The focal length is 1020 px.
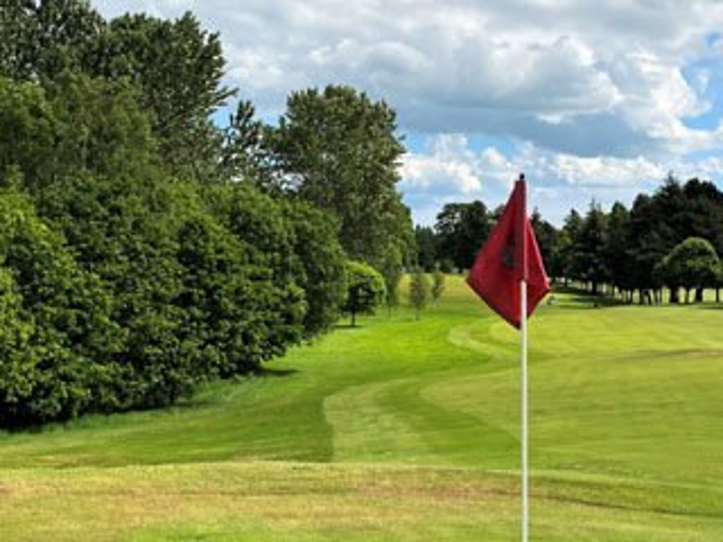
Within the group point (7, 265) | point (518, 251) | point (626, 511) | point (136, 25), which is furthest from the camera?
point (136, 25)

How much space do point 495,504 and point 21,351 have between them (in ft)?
67.1

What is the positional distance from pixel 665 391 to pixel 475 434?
7.98 meters

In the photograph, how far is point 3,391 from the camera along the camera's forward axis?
3096 centimetres

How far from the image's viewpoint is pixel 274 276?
148ft

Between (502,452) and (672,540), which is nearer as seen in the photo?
(672,540)

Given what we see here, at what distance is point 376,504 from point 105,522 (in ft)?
10.8

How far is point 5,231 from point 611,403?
1800cm

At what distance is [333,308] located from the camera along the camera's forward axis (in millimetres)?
50189

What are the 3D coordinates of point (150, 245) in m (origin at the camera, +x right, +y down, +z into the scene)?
(-7.05, -0.88, 36.21)

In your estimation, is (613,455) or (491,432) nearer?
(613,455)

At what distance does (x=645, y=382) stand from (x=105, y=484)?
20139 mm

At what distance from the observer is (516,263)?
30.7 feet

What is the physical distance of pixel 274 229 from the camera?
4439 centimetres

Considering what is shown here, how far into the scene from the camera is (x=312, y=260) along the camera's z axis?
163 feet

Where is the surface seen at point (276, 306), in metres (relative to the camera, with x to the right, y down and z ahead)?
(-3.47, 1.48, 44.12)

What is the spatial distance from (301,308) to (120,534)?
109 feet

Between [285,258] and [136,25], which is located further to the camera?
[136,25]

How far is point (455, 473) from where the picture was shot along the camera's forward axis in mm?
16343

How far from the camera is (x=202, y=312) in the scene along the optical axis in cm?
3781

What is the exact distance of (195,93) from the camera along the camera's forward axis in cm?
6752

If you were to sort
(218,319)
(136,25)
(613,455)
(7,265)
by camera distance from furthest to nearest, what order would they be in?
1. (136,25)
2. (218,319)
3. (7,265)
4. (613,455)

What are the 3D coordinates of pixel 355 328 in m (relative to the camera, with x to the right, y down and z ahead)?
(-0.32, 4.48, 80.20)
